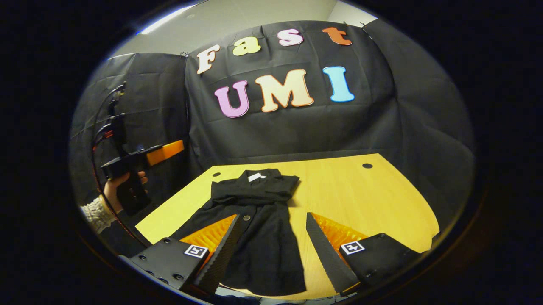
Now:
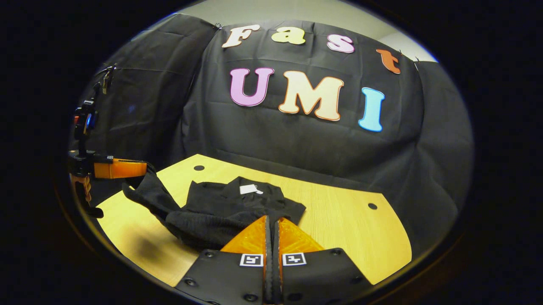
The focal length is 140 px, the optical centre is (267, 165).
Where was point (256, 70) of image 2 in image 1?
[233, 85]
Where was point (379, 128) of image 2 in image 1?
[351, 96]
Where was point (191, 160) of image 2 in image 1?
[209, 171]
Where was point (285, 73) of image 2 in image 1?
[256, 81]
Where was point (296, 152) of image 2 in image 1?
[290, 141]
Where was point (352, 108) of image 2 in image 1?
[321, 89]
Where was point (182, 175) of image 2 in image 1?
[204, 183]
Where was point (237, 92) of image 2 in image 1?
[226, 108]
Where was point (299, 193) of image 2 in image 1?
[295, 169]
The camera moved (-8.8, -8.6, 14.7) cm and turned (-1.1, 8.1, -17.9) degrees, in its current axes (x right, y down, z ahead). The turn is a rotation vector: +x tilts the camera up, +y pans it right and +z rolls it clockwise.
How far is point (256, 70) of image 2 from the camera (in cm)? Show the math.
In image 1: (233, 85)
Lens distortion: too large to triangulate
Depth by eye ≈ 66.7 cm
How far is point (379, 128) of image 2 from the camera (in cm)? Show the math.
In image 1: (351, 96)
Lens distortion: too large to triangulate
Depth by eye ≈ 62.7 cm
